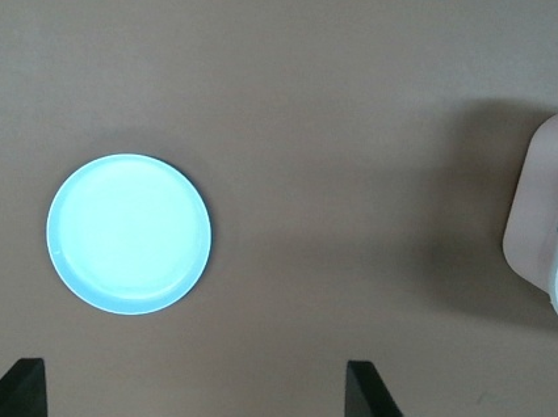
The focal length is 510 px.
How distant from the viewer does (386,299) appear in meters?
0.62

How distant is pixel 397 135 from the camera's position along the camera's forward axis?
1.948 feet

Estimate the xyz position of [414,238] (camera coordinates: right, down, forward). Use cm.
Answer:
(15.7, 3.4, 61.6)

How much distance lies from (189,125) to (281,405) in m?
0.36

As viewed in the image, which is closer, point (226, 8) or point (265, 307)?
point (226, 8)

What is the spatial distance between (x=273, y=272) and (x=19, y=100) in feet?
1.16

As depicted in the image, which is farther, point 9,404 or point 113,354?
point 113,354

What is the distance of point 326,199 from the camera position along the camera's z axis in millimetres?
598

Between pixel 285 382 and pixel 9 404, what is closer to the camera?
pixel 9 404

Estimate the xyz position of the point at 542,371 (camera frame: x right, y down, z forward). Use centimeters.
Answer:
(32.2, 20.0, 66.1)

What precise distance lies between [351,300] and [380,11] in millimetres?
334

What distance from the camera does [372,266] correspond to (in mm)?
617

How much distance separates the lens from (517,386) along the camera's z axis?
0.66 m

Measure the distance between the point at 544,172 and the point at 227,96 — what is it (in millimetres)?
339

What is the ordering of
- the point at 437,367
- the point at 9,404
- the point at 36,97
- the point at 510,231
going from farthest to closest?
the point at 437,367, the point at 510,231, the point at 36,97, the point at 9,404

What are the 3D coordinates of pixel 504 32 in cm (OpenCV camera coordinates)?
(25.0, -19.7, 58.6)

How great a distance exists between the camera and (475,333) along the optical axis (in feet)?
2.11

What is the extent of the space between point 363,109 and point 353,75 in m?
0.04

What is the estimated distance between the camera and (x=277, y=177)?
0.59 m

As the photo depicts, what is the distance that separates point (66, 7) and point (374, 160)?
38.6 cm

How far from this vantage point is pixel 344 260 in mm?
612

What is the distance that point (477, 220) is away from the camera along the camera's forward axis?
62.0 centimetres

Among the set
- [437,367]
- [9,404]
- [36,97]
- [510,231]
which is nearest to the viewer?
[9,404]
